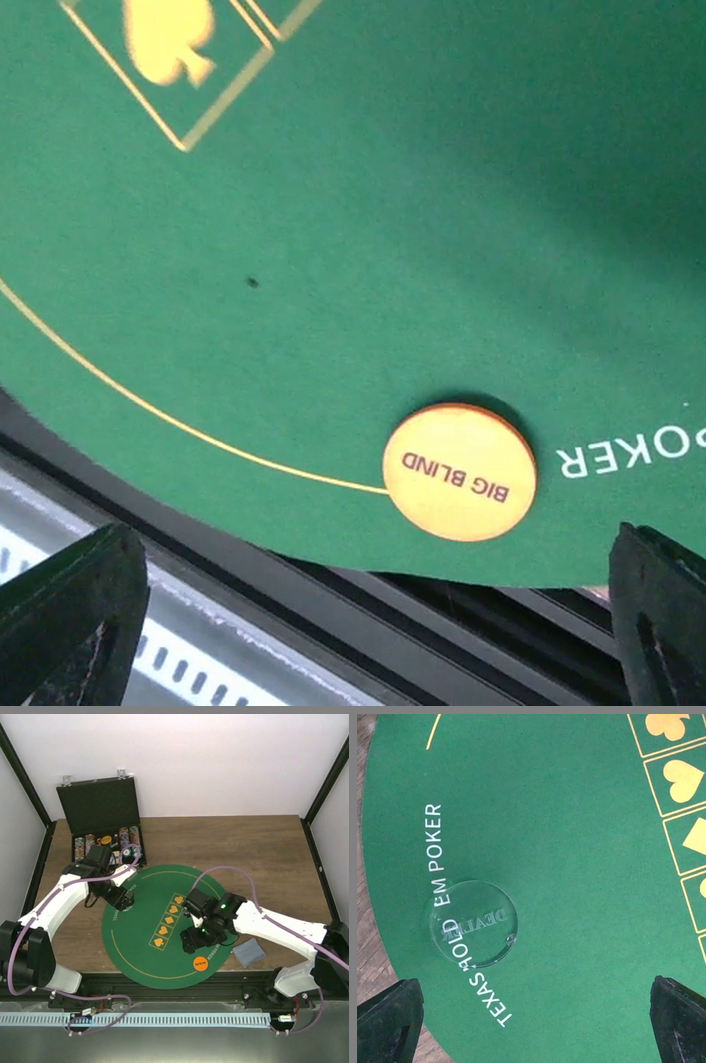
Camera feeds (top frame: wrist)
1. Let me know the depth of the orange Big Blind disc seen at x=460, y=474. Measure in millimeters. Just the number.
181
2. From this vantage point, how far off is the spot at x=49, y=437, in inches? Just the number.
9.5
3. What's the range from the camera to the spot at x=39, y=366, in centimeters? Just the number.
22.8
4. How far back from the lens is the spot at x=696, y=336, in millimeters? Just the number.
153
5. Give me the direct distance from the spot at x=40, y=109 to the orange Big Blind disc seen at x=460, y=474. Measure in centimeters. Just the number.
18.1
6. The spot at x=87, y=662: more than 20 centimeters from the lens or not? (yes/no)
no
